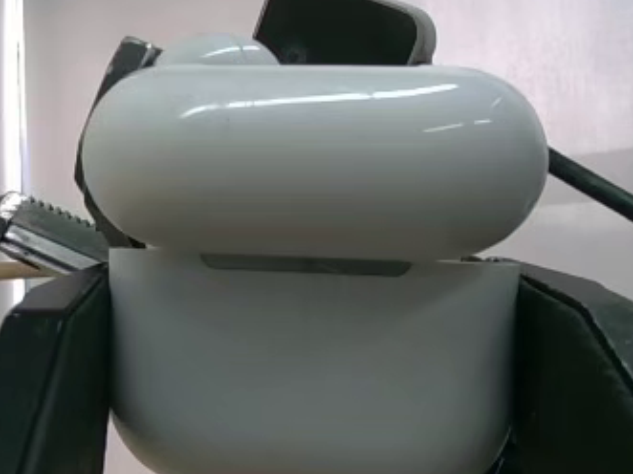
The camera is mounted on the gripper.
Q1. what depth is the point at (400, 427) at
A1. About 8.9 cm.

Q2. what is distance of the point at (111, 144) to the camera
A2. Roughly 8.0 cm from the viewpoint.

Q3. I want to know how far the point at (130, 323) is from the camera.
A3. 9.0 cm or so.

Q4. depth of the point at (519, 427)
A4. Depth: 9.2 cm.

